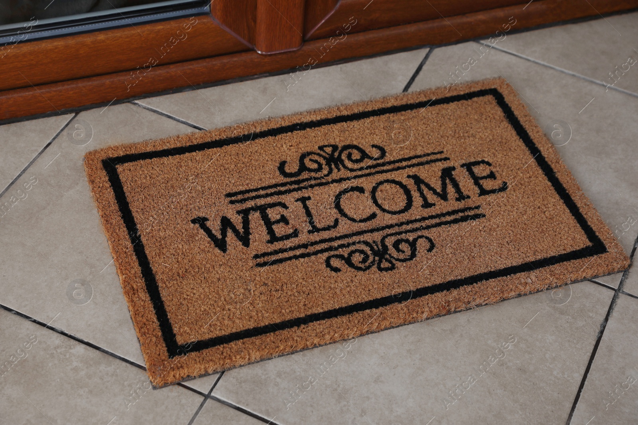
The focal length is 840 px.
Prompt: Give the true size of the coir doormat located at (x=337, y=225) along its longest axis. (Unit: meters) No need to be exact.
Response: About 0.70 m.

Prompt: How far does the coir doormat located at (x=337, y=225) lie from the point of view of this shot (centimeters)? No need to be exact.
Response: 126 cm.

